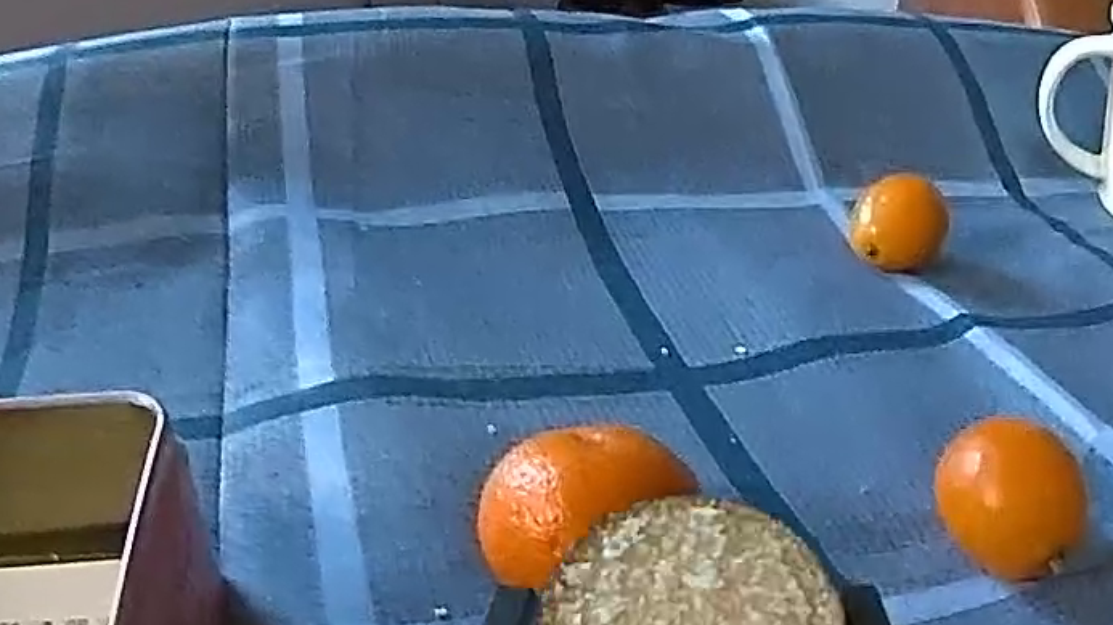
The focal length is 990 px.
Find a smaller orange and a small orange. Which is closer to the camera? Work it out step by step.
Smaller orange: pixel (901, 219), depth: about 34.9 cm
Small orange: pixel (553, 481), depth: about 19.2 cm
Compare the depths: 19.2 < 34.9
Closer: small orange
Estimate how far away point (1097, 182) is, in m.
0.455
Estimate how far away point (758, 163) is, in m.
0.405
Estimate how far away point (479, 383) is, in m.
0.272
